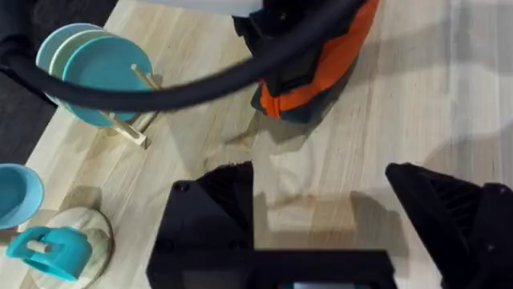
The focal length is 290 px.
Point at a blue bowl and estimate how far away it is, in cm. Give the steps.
Position in the image: (16, 193)
Edges: (22, 165), (22, 222)
Span in pixels = 222 - 165 = 57 px
Real span ≈ 5.1 cm
Distance = focal length * real span / span in pixels = 290 * 5.1 / 57 = 25.9 cm
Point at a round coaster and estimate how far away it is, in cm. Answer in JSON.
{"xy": [98, 239], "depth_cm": 34.7}
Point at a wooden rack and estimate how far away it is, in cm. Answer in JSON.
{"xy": [127, 130], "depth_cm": 36.7}
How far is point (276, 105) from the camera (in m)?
0.314
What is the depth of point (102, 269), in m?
0.338
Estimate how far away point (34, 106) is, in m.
1.588
